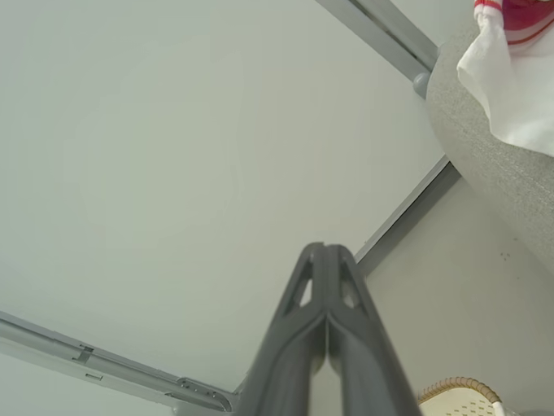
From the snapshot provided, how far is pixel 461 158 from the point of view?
393mm

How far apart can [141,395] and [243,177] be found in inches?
22.90

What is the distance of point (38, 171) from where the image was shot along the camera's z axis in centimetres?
82.0

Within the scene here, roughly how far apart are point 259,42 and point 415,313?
1.937 ft

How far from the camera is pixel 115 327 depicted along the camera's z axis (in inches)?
39.77

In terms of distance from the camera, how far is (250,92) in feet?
2.482

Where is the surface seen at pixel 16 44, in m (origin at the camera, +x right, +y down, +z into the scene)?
(-0.442, -0.278, 0.715)

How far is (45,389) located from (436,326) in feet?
2.667

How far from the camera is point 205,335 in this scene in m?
1.032

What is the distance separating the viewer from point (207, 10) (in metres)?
0.694

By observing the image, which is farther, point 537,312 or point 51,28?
point 51,28

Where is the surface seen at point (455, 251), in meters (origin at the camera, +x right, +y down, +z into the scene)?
(0.350, 0.085, 0.752)

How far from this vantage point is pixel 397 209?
2.857 feet

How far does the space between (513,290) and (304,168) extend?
0.446 m

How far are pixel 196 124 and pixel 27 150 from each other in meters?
0.327

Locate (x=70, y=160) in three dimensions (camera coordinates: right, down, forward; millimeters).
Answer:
(-400, -91, 812)

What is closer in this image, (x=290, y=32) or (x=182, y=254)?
(x=290, y=32)

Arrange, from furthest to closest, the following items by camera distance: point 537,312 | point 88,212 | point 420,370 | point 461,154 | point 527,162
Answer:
1. point 88,212
2. point 420,370
3. point 537,312
4. point 461,154
5. point 527,162

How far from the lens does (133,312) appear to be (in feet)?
3.247

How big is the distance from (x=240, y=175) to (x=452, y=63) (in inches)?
19.66

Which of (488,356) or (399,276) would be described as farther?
(399,276)

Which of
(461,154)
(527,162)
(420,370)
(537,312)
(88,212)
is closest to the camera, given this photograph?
(527,162)

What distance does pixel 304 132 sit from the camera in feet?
2.598
